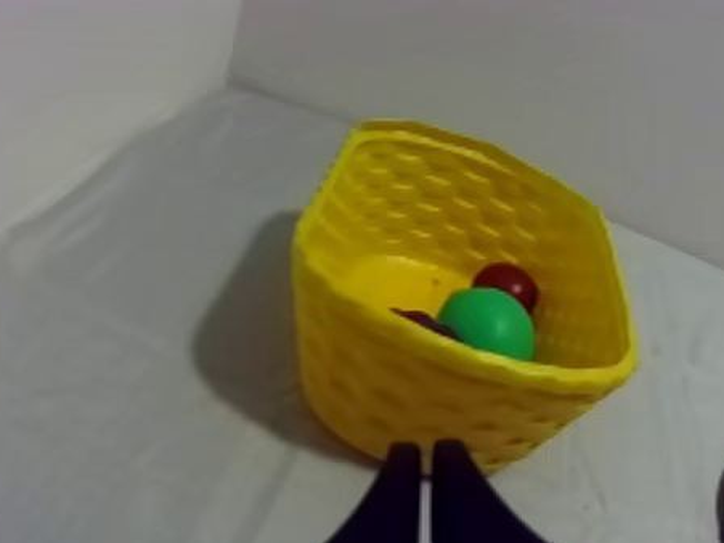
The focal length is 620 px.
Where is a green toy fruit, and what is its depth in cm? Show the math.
Location: (485, 315)
Edges: (443, 306), (534, 332)
Size in pixels = sqrt((534 - 443)**2 + (332 - 306)**2) = 95 px
True size ~ 5.9 cm
Depth = focal length * true size / size in pixels = 620 * 5.9 / 95 = 38.5 cm
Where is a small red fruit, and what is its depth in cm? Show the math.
Location: (496, 272)
Edges: (482, 269), (537, 296)
Size in pixels = sqrt((537 - 482)**2 + (296 - 269)**2) = 61 px
True size ~ 4.3 cm
Depth = focal length * true size / size in pixels = 620 * 4.3 / 61 = 43.7 cm
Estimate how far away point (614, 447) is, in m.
0.374
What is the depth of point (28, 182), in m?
0.422
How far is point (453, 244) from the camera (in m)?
0.462
